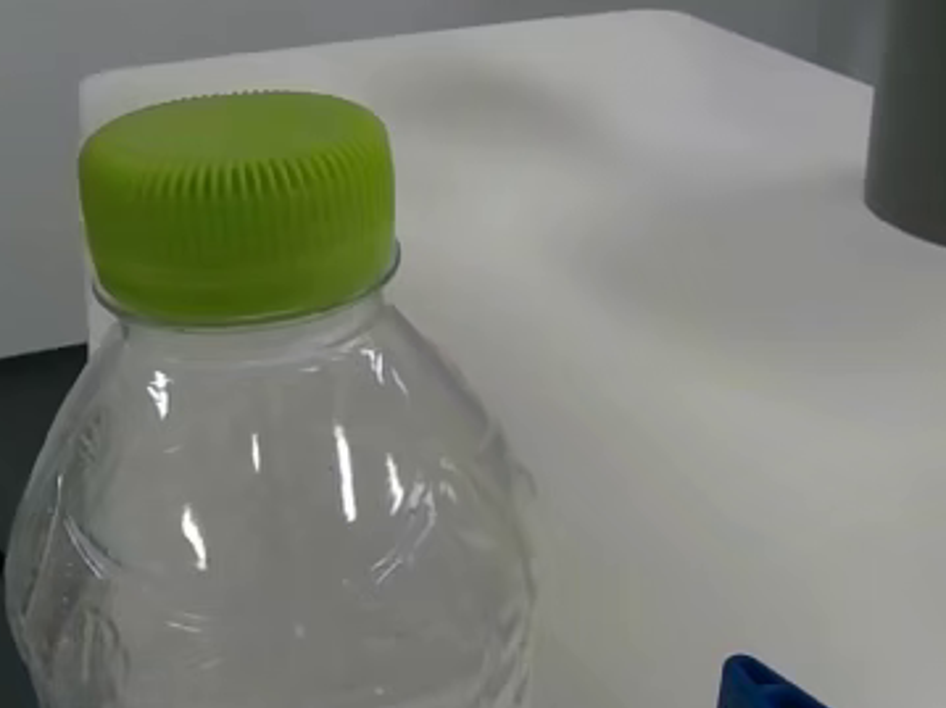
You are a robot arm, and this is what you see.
Q1. Width of the lime-green cap please.
Options: 0.04 metres | 0.09 metres | 0.06 metres | 0.03 metres
A1. 0.03 metres

Q2. How much is the distance from the bottle near column 272, row 609 to the lime-green cap near column 246, row 206? Roughly is fine.
A2. 0.04 metres

